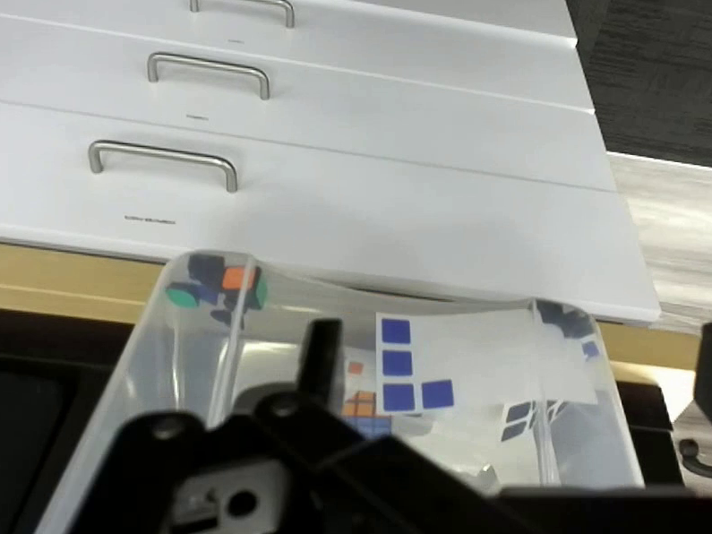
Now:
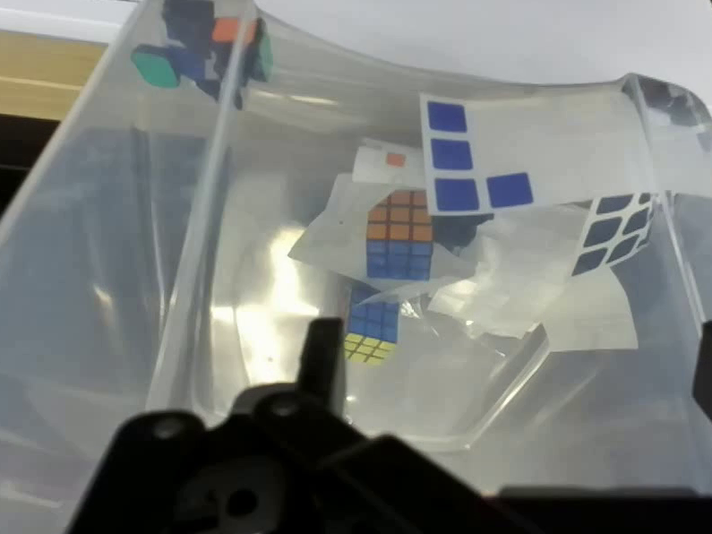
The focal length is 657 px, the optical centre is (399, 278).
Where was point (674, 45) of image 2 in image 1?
[593, 250]
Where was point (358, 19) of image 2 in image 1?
[344, 233]
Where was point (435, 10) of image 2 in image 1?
[405, 223]
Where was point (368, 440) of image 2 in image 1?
on the gripper
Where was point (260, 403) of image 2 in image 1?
on the gripper
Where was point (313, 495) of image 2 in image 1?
on the gripper
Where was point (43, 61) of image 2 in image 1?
[102, 277]
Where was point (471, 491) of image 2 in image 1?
on the gripper
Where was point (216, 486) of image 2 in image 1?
on the gripper
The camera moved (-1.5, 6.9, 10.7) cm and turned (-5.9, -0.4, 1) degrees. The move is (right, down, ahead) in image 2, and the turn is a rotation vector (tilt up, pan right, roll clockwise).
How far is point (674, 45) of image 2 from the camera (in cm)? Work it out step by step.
In image 1: (593, 250)
Lens distortion: small
Without the rotation = (593, 250) rotated by (5.9, 0.4, -1) degrees = (599, 178)
Shift in y = 178 - 45 = 133 px
Pixels from centre = 178 - 278 = -100 px
Depth = (focal length * move down - pixels from centre * move ahead) / shift = (657 * 6.9 - (-100) * 10.7) / 133 = (4533.3 - (-1070)) / 133 = 5603.3 / 133 = 42.1 cm
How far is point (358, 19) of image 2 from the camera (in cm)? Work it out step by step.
In image 1: (344, 233)
Lens distortion: small
Without the rotation = (344, 233) rotated by (5.9, 0.4, -1) degrees = (347, 165)
Shift in y = 165 - 19 = 146 px
Pixels from centre = 165 - 278 = -113 px
Depth = (focal length * move down - pixels from centre * move ahead) / shift = (657 * 6.9 - (-113) * 10.7) / 146 = (4533.3 - (-1209.1)) / 146 = 5742.4 / 146 = 39.3 cm
